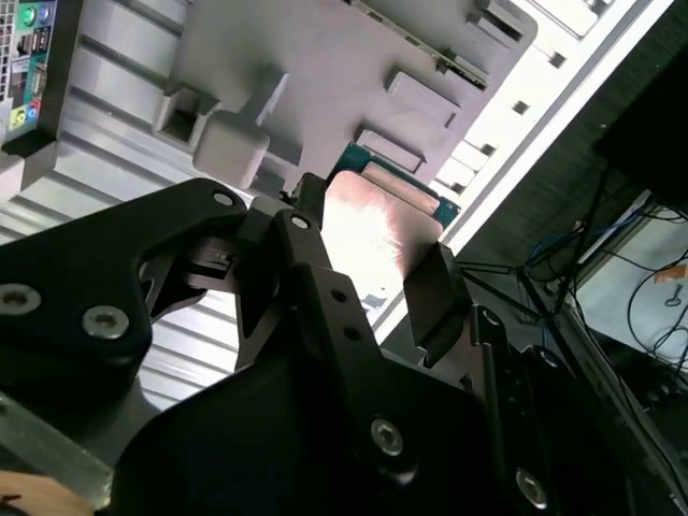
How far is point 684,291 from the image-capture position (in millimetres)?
1328

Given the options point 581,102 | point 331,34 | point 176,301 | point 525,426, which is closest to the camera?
point 525,426

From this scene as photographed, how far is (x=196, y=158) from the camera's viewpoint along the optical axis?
0.201 meters

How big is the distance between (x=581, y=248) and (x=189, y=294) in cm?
123.5

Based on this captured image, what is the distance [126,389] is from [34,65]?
315 millimetres

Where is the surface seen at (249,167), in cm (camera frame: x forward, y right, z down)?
(20.3, -4.4, -4.2)

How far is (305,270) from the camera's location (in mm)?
90

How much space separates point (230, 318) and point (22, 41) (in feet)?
0.943

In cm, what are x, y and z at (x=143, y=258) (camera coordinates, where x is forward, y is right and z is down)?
(7.8, -3.7, 0.0)

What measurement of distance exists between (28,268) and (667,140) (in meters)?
1.339

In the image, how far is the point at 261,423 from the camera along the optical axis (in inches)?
2.49

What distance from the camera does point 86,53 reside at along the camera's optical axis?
0.306 metres

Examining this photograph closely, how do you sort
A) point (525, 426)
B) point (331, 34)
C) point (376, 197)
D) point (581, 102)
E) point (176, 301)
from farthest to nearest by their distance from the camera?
point (581, 102) > point (331, 34) > point (376, 197) > point (176, 301) > point (525, 426)

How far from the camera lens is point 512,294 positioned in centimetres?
139.7

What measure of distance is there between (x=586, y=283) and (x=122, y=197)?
1.334 metres

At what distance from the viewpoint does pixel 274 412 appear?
0.216ft

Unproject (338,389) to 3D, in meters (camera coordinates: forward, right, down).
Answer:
(0.066, -0.001, 0.021)

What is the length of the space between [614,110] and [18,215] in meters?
1.325

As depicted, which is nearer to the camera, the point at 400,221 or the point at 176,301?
the point at 176,301

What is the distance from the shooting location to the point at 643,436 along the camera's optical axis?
96.8 cm

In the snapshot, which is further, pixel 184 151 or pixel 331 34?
pixel 184 151

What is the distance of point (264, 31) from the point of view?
0.295 m
